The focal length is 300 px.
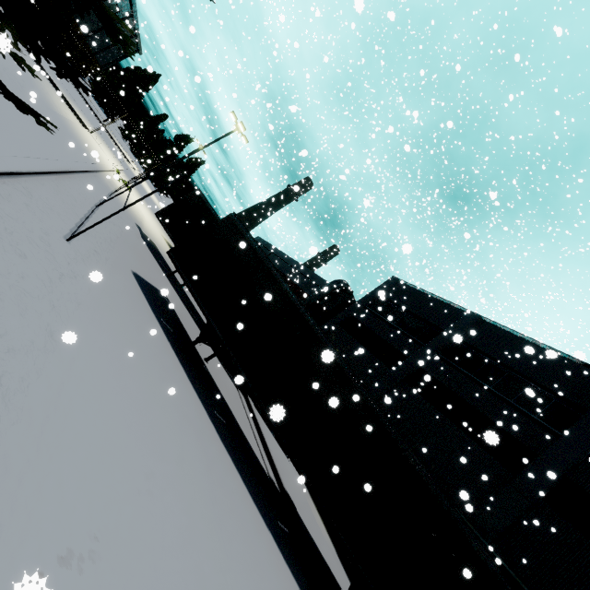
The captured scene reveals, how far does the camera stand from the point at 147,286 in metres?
11.1

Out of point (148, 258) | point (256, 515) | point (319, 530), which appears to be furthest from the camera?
point (148, 258)

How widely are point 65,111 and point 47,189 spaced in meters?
15.3

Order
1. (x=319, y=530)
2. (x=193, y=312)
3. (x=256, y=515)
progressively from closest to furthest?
1. (x=256, y=515)
2. (x=319, y=530)
3. (x=193, y=312)

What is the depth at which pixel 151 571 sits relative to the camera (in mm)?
3531

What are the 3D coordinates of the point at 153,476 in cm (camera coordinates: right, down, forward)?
(-222, 284, 462)

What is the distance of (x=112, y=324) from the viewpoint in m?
6.53

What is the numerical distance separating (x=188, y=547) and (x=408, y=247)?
17.1 feet

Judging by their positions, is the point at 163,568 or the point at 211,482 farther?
the point at 211,482

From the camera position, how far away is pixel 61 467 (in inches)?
128

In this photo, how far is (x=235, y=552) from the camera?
5441 mm

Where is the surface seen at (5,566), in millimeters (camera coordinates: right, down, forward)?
(-2258, 2121, 2305)

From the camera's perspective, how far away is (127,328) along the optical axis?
281 inches

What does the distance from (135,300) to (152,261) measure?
21.4 ft

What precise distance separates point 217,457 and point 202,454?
0.79 metres

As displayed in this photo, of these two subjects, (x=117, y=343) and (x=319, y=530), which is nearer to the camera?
(x=117, y=343)

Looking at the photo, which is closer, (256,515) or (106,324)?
(106,324)

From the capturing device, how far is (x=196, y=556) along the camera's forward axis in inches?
174

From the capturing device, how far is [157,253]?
17250 mm

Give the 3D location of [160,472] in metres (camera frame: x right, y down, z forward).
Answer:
(-2.21, 2.92, 4.86)

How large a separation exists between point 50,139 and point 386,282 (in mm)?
24178

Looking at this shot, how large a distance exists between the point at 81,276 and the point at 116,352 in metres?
1.90

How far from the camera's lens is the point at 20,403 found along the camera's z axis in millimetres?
3270
